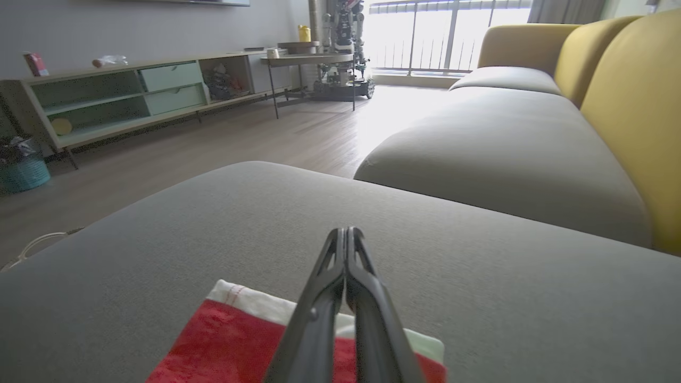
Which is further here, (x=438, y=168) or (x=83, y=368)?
(x=438, y=168)

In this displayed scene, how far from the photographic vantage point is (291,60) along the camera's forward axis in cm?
193.4

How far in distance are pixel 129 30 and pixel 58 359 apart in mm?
2200

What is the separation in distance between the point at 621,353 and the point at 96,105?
7.651 feet

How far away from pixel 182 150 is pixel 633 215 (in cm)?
191.2

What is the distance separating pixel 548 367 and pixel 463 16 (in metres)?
3.036

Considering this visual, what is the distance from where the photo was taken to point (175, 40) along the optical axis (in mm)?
1867

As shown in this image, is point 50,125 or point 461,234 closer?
point 461,234

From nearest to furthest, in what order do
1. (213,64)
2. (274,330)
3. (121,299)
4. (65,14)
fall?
(274,330) → (121,299) → (65,14) → (213,64)

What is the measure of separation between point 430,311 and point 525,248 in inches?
5.50

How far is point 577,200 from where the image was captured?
0.415 m

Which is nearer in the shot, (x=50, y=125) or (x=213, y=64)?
(x=50, y=125)

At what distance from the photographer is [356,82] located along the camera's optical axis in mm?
2382

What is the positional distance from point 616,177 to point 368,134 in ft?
4.178

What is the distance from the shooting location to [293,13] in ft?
8.487

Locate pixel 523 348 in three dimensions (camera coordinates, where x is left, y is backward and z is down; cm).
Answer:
(-13.0, -18.0, 11.2)

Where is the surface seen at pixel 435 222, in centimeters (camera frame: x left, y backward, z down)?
(-11.5, -31.5, 3.9)

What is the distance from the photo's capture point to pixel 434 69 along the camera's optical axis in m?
2.726

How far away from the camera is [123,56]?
1.631 m

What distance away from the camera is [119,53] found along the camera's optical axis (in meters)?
1.644

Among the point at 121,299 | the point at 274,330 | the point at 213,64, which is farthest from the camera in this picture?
the point at 213,64

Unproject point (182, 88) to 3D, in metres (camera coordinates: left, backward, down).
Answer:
(1.091, -1.797, -0.706)

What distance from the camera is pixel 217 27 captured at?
2076 millimetres
